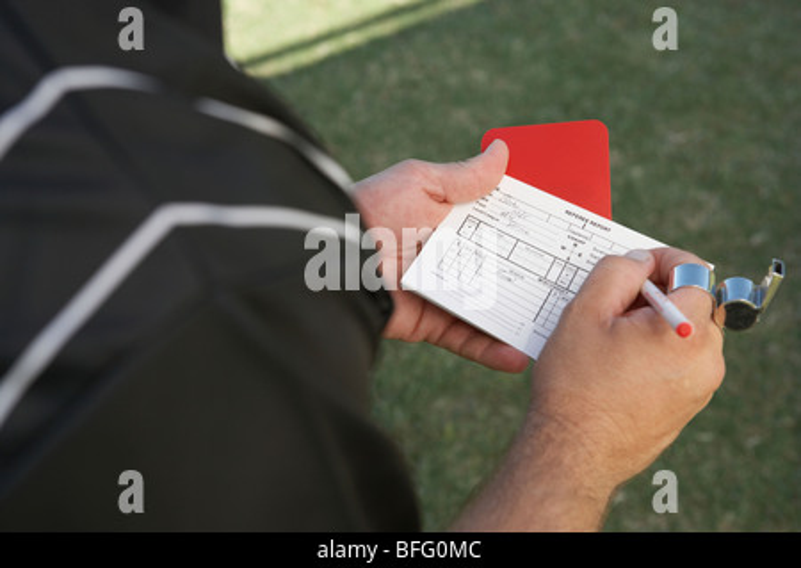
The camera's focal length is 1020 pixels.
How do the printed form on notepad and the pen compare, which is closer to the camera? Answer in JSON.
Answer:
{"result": "pen"}
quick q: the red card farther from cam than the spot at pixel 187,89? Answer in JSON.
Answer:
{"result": true}
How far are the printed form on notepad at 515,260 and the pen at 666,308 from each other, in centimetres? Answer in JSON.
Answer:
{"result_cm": 12.3}
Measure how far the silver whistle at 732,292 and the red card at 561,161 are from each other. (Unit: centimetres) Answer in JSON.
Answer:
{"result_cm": 16.4}
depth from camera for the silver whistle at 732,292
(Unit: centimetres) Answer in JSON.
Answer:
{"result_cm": 57.4}
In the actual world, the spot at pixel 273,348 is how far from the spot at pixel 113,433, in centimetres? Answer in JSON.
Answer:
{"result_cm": 6.7}
